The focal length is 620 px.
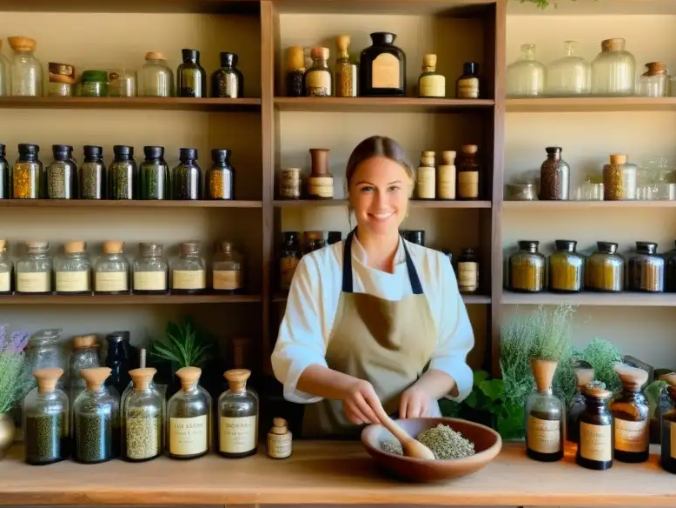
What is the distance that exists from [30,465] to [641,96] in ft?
6.86

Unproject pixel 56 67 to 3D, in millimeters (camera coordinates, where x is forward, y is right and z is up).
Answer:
(2081, -911, 606)

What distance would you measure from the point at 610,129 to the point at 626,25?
365 mm

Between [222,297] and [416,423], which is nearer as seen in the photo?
[416,423]

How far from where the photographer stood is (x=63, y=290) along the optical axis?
6.82 ft

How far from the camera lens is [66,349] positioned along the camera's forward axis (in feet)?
7.49

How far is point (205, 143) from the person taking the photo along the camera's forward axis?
225 centimetres

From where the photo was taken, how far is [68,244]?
82.4 inches

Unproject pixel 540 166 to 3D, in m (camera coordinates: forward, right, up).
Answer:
(2.19, 0.72, 0.31)

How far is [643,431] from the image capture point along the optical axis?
1.57 m

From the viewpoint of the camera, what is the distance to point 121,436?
1.68 meters

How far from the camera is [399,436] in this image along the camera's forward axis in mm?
1490

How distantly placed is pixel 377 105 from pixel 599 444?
1234 mm

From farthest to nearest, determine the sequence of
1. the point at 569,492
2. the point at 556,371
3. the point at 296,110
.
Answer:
the point at 296,110, the point at 556,371, the point at 569,492

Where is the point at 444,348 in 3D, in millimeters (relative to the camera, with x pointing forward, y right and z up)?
(1767, 305, -269)

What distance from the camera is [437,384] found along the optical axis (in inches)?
65.8

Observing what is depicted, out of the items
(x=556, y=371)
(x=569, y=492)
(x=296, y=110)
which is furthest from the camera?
(x=296, y=110)

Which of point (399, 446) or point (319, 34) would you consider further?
point (319, 34)

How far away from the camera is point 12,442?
5.71 ft

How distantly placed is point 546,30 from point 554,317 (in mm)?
1018

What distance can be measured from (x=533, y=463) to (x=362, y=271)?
0.67 metres

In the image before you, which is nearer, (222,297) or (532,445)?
(532,445)

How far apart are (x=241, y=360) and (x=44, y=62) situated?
1.26 metres
